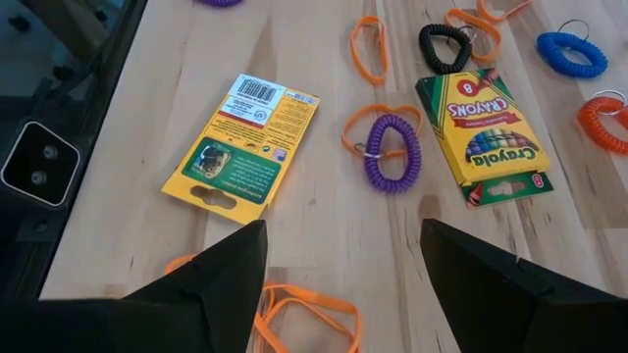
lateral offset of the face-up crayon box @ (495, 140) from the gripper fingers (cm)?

12 centimeters to the right

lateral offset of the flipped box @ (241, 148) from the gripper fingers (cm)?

7 centimeters to the left

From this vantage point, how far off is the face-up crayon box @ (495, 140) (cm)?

24 centimeters

